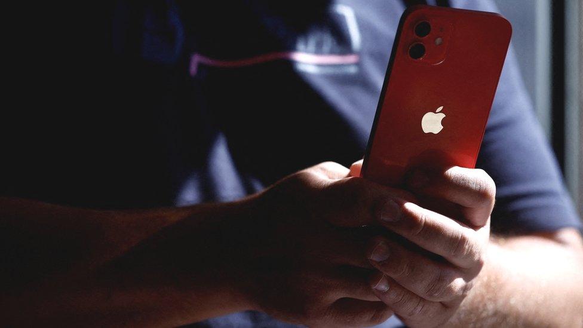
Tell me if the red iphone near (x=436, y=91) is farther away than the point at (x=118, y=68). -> no
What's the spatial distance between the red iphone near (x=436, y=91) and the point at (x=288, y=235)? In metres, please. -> approx. 0.133 m
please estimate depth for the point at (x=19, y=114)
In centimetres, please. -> approx. 58.6 cm
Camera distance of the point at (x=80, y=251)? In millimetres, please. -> approx. 504 mm
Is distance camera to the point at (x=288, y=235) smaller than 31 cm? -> no
